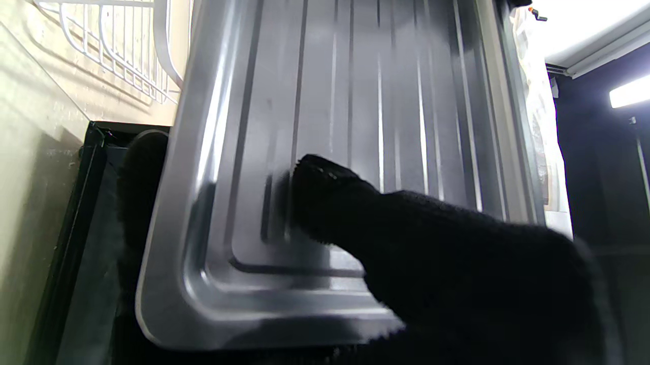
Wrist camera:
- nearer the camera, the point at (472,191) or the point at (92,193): the point at (472,191)
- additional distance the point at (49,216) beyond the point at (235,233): 127mm
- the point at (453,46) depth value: 187mm
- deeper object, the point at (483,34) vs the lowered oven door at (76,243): the lowered oven door at (76,243)
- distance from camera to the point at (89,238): 238mm
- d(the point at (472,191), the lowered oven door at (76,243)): 290mm
